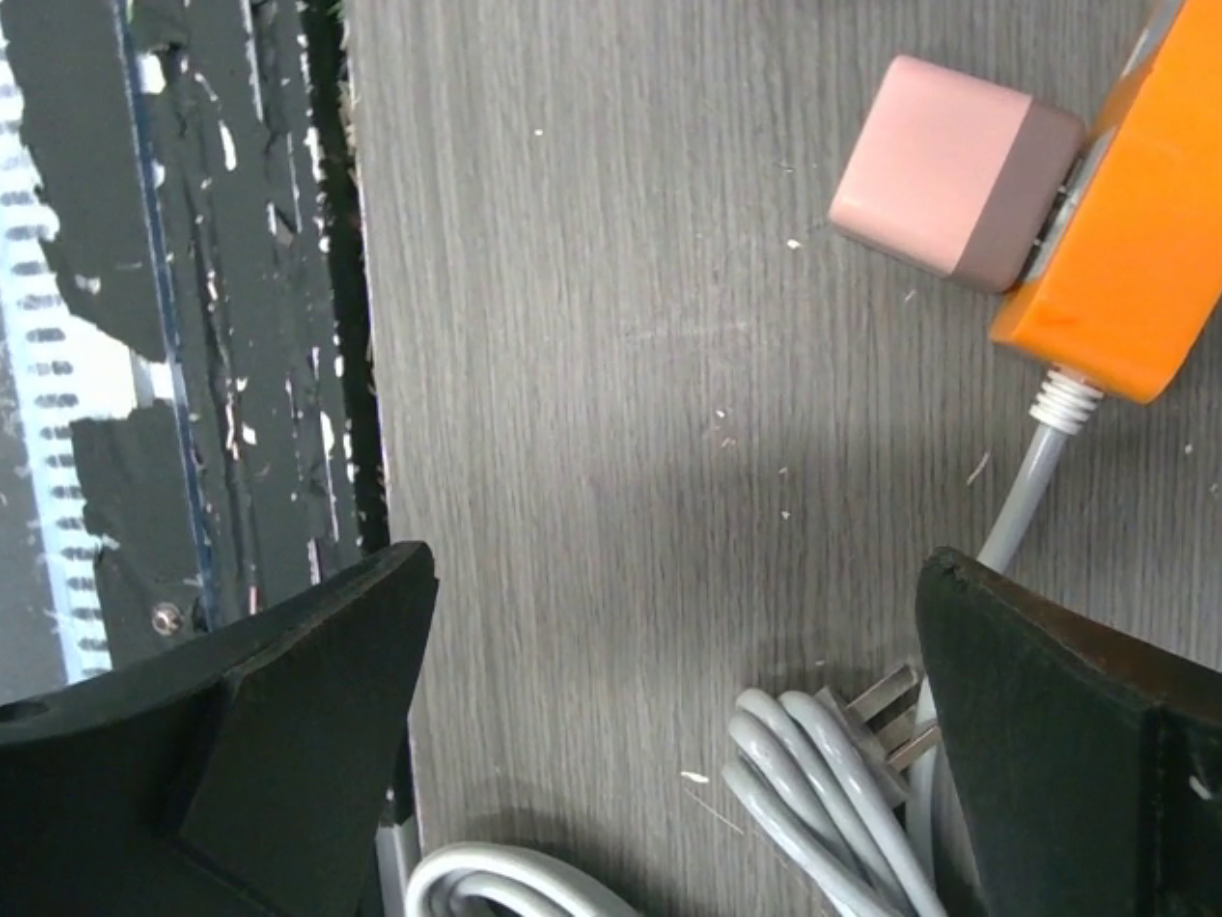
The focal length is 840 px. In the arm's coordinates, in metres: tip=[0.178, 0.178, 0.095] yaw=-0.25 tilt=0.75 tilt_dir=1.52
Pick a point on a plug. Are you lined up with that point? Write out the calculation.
Plug: pixel (954, 170)
Where the gripper would land if it went straight down: (731, 485)
Offset right in the image ≈ 0.053 m
Offset up in the image ≈ 0.076 m
Image right, in the arm's axes = (cos(yaw), sin(yaw)) = (cos(-0.25), sin(-0.25)) = (0.969, -0.247)
Image up, in the arm's axes = (-sin(yaw), cos(yaw)) = (0.247, 0.969)
Move = offset right × image right + offset up × image up = 0.053 × (0.969, -0.247) + 0.076 × (0.247, 0.969) = (0.070, 0.061) m
Goal = tip + move = (0.178, 0.178) + (0.070, 0.061) = (0.248, 0.239) m
Distance to move = √(0.070² + 0.061²) = 0.093 m
Lined up (within 0.02 m)? 0.093 ≥ 0.02, so no
